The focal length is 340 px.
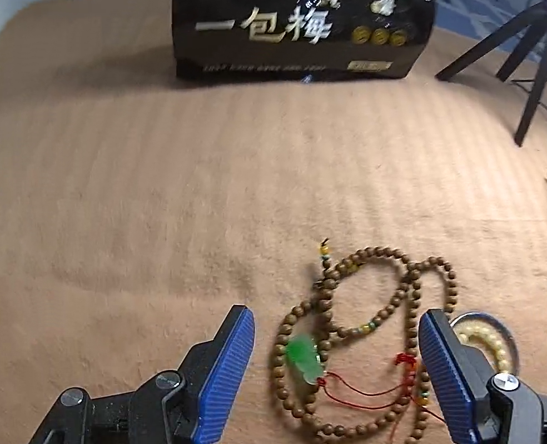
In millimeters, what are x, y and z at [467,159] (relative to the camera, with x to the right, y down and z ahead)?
(179, -60, 279)

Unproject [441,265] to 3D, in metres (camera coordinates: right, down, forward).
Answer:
(0.117, 0.031, 0.219)

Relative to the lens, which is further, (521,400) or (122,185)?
(122,185)

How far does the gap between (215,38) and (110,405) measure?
0.257 meters

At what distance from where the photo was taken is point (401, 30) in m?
0.268

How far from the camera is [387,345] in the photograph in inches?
7.58

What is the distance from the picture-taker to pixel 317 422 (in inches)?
6.41

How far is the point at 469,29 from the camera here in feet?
1.527

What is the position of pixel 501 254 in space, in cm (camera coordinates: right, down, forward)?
(18.3, 2.7, 23.2)

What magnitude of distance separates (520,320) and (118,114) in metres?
0.363

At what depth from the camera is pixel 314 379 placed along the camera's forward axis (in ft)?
0.578

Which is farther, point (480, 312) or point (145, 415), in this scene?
point (480, 312)

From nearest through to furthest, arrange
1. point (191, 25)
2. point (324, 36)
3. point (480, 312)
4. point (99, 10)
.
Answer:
point (480, 312)
point (191, 25)
point (324, 36)
point (99, 10)

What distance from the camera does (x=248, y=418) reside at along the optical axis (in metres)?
0.167

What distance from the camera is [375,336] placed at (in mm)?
195

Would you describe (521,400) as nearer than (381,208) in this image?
Yes

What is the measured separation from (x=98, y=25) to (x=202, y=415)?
16.46 inches

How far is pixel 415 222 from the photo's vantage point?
238mm

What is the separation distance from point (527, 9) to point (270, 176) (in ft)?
1.081

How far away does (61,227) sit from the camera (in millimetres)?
206

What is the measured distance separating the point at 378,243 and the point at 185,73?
0.710 feet

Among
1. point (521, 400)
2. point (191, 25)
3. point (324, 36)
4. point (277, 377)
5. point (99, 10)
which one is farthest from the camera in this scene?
point (99, 10)

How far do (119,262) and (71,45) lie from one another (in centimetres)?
27.4
